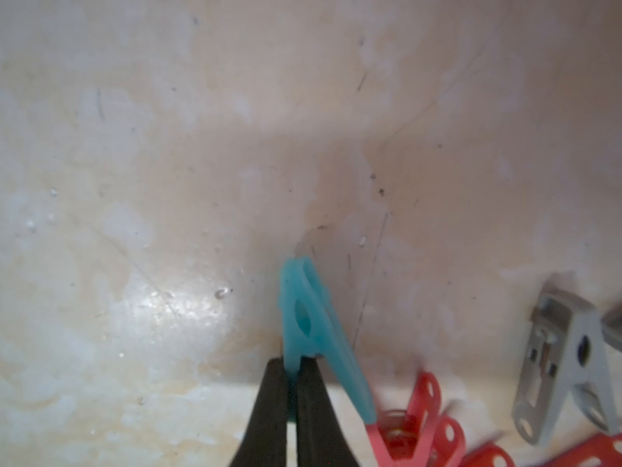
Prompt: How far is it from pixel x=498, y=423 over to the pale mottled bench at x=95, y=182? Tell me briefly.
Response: Roughly 180 millimeters in a straight line.

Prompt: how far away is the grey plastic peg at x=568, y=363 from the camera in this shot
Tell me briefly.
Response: Somewhere near 101 millimeters.

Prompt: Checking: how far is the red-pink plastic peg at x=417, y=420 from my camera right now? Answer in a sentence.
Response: That's 109 millimeters.

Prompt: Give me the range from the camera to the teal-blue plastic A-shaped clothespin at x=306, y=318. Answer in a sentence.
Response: The depth is 82 millimeters.

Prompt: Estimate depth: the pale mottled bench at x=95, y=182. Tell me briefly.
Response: Roughly 81 millimeters from the viewpoint.

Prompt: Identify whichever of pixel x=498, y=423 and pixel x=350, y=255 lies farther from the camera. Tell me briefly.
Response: Probably pixel x=498, y=423.

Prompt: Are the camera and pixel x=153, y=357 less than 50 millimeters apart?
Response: no

